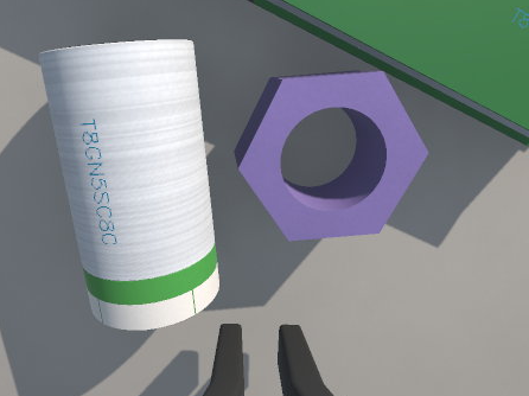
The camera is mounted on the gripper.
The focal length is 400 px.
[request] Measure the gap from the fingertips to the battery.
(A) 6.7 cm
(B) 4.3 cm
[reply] A
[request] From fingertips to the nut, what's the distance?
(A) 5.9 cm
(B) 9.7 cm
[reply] A
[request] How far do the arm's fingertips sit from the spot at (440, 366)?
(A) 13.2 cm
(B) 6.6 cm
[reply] B
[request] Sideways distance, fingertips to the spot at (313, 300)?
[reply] 1.8 cm to the right
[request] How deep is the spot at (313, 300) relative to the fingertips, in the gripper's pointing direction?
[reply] 1.1 cm
